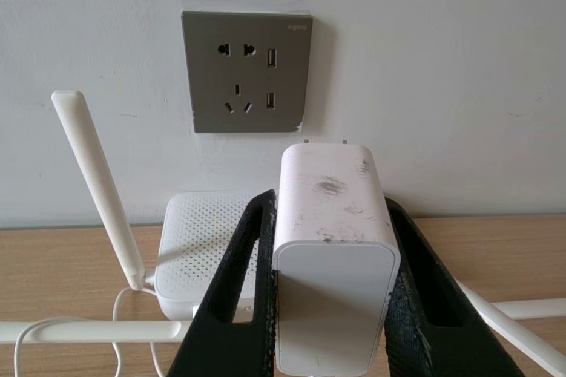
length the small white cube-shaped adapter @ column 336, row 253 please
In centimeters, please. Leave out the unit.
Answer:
7.1
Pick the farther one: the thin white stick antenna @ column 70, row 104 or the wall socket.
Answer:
wall socket
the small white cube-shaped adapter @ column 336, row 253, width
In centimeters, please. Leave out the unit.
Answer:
3.0
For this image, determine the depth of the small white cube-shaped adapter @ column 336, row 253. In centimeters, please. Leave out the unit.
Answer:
9.0
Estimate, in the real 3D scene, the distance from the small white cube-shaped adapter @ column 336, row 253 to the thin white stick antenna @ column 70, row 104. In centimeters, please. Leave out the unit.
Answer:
16.0
